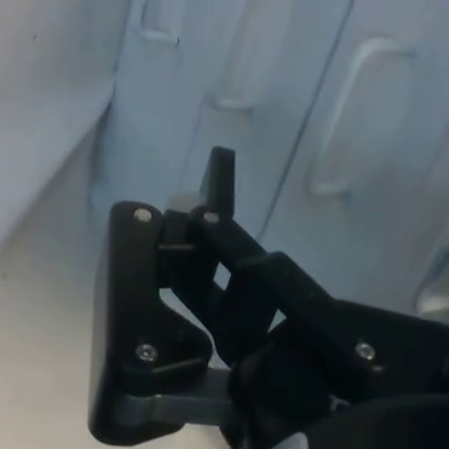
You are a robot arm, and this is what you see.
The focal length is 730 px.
A grasp on the curved handle located at <367, 111> requires a jaw opening of about 2.8 cm.
In real life, the curved handle located at <367, 111> is about 6.7 cm long.
In this image, the depth of the curved handle located at <367, 111> is roughly 29.9 cm.
